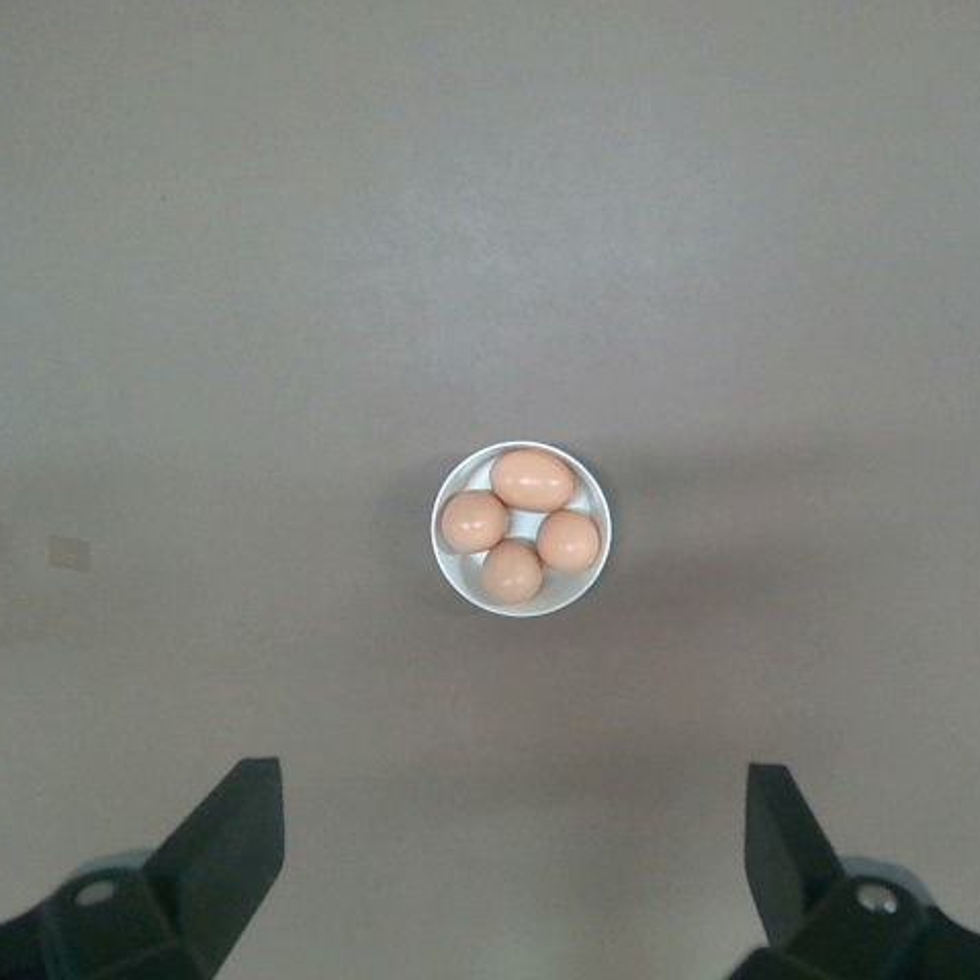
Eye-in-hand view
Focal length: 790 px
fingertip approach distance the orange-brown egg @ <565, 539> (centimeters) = 36
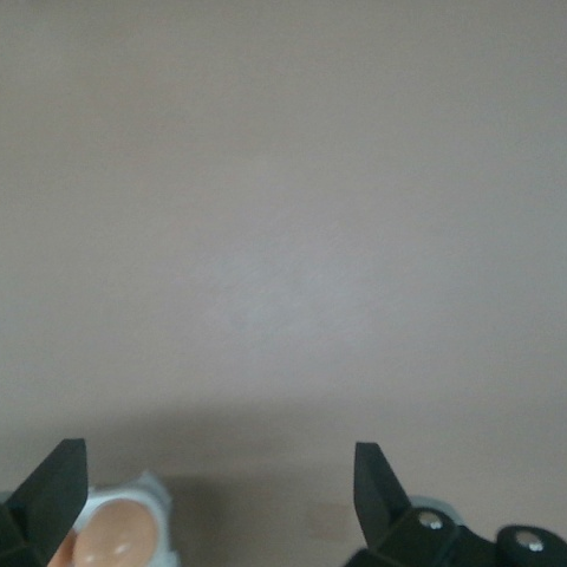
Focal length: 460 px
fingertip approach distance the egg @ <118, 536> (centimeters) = 8
